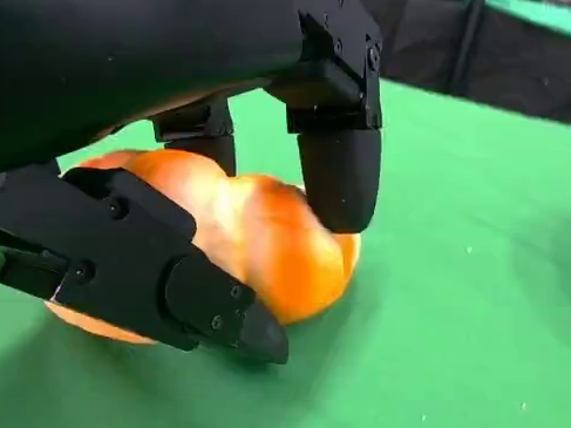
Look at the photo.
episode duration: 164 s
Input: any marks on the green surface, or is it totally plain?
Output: a few small pale specks
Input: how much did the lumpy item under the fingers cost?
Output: can't tell from the photo
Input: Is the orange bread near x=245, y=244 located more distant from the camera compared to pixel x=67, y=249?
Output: yes
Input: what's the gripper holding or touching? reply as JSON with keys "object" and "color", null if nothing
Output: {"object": "rounded, lumpy item", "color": "orange"}
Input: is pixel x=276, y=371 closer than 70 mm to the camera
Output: no
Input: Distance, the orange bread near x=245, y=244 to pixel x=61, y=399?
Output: 65 mm
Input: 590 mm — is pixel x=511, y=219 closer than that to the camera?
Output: yes
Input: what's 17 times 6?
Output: 102
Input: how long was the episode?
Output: 164 s
